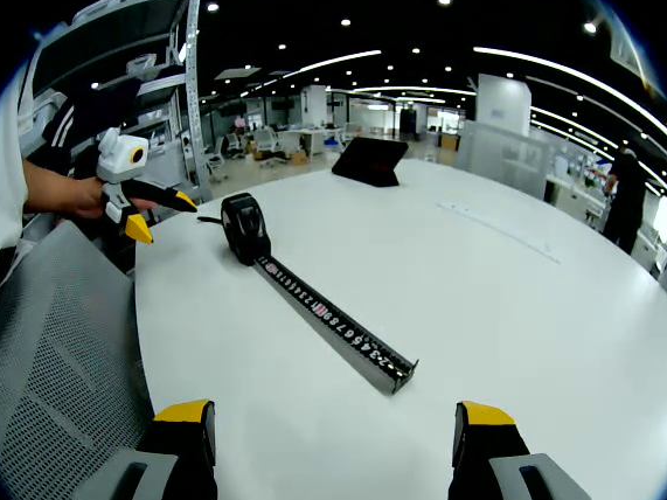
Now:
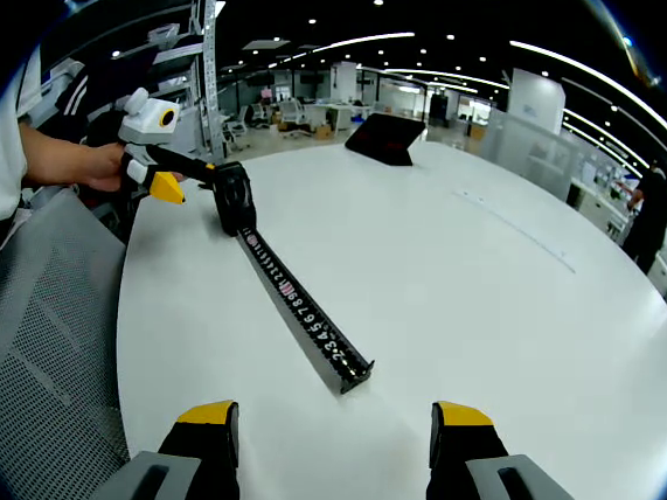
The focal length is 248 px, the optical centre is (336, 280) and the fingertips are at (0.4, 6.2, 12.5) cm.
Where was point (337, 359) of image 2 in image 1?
[384, 364]
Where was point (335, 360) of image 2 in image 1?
[383, 366]
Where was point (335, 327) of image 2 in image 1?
[376, 338]
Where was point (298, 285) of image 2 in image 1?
[331, 305]
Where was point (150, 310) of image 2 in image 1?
[175, 340]
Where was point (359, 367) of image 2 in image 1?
[404, 368]
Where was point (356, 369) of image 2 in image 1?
[403, 370]
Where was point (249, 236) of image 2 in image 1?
[267, 265]
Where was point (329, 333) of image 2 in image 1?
[371, 344]
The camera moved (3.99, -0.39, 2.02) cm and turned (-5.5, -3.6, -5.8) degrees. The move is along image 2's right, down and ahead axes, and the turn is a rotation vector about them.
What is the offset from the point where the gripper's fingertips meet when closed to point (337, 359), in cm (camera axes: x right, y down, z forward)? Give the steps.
Match in image 1: (384, 364)
Lens distortion: small
Corrected for the turn = (384, 364) rotated by (5.5, 3.6, 5.8) degrees = (391, 344)
Parallax in x = 391 - 337 = 54 px
Pixels from centre = 391 - 336 = 55 px
Depth = (focal length * move right - pixels from centre * move ahead) / parallax = (248 * 3.99 - 55 * 2.02) / 54 = (989.52 - 111.1) / 54 = 878.42 / 54 = 16.3 cm
Right of the camera = (x - centre x) * depth / focal length = (337 - 336) * 16.3 / 248 = 0.1 cm
Down from the camera = (y - centre y) * depth / focal length = (359 - 280) * 16.3 / 248 = 5.2 cm
From the fingertips = (right, down, depth) - fingertips = (0.1, 5.2, 16.3) - (0.4, 6.2, 12.5) = (-0.3, -1.0, 3.8) cm
Would the fingertips close on that exact spot? no
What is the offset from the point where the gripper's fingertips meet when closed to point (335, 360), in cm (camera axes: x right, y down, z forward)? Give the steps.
Match in image 1: (383, 366)
Lens distortion: small
Corrected for the turn = (383, 366) rotated by (5.5, 3.6, 5.8) degrees = (390, 346)
Parallax in x = 390 - 335 = 55 px
Pixels from centre = 390 - 336 = 54 px
Depth = (focal length * move right - pixels from centre * move ahead) / parallax = (248 * 3.99 - 54 * 2.02) / 55 = (989.52 - 109.08) / 55 = 880.44 / 55 = 16.0 cm
Right of the camera: about 0.0 cm
Down from the camera: about 5.3 cm
From the fingertips = (right, down, depth) - fingertips = (0.0, 5.3, 16.0) - (0.4, 6.2, 12.5) = (-0.4, -0.9, 3.5) cm
Would the fingertips close on that exact spot? no
